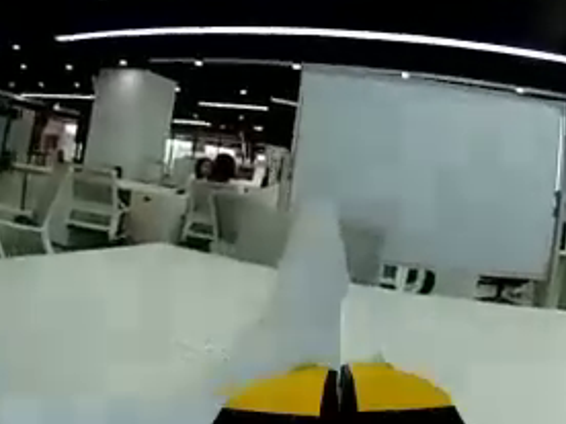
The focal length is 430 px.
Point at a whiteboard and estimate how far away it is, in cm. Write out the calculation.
Pixel: (448, 166)
Edge pixels: (413, 263), (437, 82)
Apparent size = √((437 − 413)² + (263 − 82)²) = 183 px
Physical size ≈ 59.3 cm
Depth = focal length × physical size ÷ apparent size = 430 × 59.3 ÷ 183 = 139.3 cm
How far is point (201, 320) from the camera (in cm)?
60.7
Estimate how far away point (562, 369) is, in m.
0.542
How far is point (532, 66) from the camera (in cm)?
483.4
